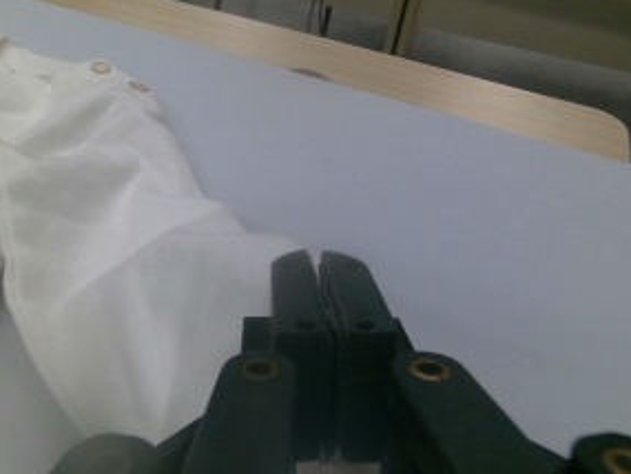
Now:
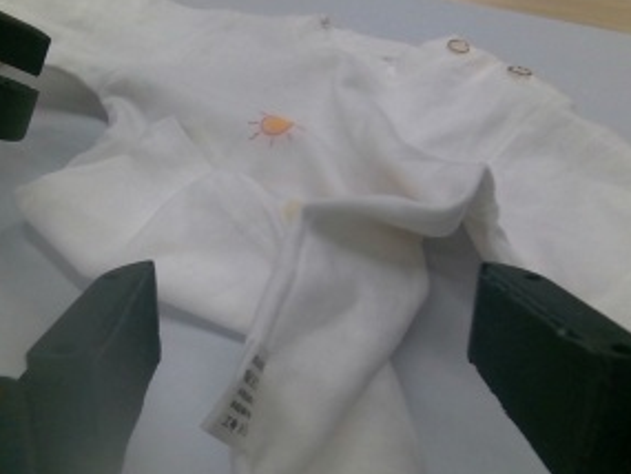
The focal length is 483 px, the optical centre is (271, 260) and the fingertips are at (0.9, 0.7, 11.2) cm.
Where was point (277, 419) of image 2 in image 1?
out of view
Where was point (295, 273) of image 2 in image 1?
out of view
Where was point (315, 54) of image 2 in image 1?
out of view
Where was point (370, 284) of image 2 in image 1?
out of view
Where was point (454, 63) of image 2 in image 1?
[93, 81]
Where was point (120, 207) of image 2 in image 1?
out of view
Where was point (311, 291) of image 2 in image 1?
out of view
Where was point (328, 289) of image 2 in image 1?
out of view
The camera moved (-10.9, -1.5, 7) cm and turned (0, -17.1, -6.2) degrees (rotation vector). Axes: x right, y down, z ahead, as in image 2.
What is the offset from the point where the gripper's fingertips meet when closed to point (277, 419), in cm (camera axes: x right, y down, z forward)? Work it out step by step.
Match in image 1: out of view, so can't triangulate
Depth ≈ 12.9 cm
Right of the camera = (x − centre x) × depth / focal length = (277 − 271) × 12.9 / 483 = 0.2 cm
Down from the camera = (y − centre y) × depth / focal length = (419 − 260) × 12.9 / 483 = 4.2 cm
Offset = (right, down, depth) − fingertips = (0.2, 4.2, 12.9) − (0.9, 0.7, 11.2) = (-0.7, 3.5, 1.7) cm
Would the fingertips close on that exact spot? no
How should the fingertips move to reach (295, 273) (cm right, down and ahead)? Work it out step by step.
Match in image 1: out of view, so can't triangulate
Depth ≈ 13.9 cm
Right of the camera = (x − centre x) × depth / focal length = (295 − 271) × 13.9 / 483 = 0.7 cm
Down from the camera = (y − centre y) × depth / focal length = (273 − 260) × 13.9 / 483 = 0.4 cm
Offset = (right, down, depth) − fingertips = (0.7, 0.4, 13.9) − (0.9, 0.7, 11.2) = (-0.2, -0.3, 2.7) cm
Would the fingertips close on that exact spot? no
